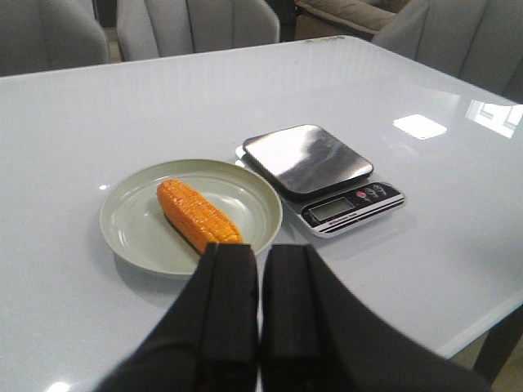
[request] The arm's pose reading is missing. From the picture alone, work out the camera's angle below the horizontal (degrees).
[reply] 38
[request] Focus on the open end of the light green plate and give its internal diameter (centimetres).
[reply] 18.2
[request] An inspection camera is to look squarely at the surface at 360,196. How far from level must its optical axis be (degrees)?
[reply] 87
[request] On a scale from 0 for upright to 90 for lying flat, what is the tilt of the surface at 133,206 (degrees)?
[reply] 72
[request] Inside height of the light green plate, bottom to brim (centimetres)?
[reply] 2.2
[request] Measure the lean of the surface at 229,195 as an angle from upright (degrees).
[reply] 83
